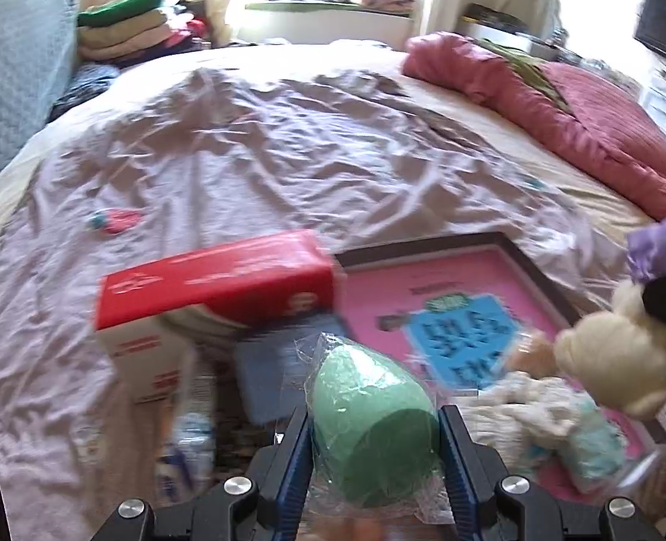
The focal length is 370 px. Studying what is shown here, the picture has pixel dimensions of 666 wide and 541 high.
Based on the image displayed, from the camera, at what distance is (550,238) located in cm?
45.2

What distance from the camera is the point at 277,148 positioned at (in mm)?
561

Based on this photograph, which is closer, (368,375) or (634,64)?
(368,375)

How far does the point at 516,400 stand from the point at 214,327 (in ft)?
0.707

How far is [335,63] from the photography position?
117.8cm

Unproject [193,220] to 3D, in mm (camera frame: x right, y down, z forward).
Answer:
(-171, -65, 426)

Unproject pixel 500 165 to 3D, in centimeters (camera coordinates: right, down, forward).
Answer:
(30.8, -20.9, 62.4)

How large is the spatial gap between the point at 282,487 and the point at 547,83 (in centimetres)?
130.2

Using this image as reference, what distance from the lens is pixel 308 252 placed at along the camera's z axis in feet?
0.891

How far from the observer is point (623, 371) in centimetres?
10.9

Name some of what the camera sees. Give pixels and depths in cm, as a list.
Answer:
- wrinkled lilac sheet (262, 142): 56.4 cm
- pink quilt (585, 141): 70.3 cm
- green egg-shaped sponge (375, 412): 9.5 cm

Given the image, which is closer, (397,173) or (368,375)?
(368,375)

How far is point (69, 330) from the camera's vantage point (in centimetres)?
28.9

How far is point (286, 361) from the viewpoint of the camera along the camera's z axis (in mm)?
224

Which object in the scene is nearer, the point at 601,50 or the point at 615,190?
the point at 615,190

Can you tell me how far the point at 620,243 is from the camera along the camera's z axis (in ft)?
1.569

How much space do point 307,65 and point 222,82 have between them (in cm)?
54.1

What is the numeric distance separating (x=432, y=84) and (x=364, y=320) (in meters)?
1.072
